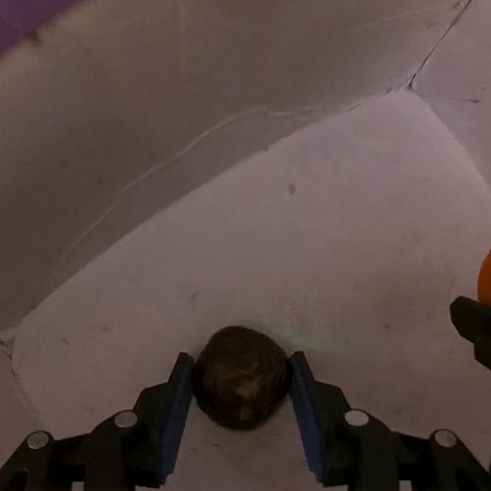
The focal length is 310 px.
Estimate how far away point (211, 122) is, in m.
0.099
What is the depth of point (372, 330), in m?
0.128
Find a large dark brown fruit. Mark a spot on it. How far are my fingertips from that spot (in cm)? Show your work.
Where the fingertips would meet: at (242, 367), depth ≈ 13.1 cm
Large dark brown fruit: at (242, 368), depth ≈ 10.4 cm
Forward = object depth - fingertip depth = 10.4 - 13.1 = -2.7 cm
Right of the fingertips ≈ 0.0 cm
Down from the fingertips ≈ -0.7 cm
Total distance = √(forward² + right² + down²) = √((-2.7)² + 0.0² + (-0.7)²) = 2.8 cm
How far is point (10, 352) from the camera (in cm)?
12.2
